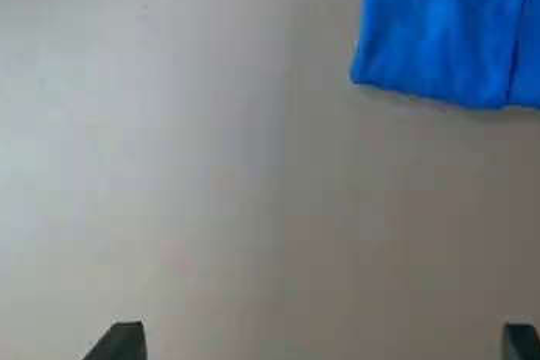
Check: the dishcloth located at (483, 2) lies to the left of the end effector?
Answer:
no
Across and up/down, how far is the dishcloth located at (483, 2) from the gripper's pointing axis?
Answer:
right: 0.098 m, then up: 0.106 m
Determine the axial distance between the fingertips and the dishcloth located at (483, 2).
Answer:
0.309 m
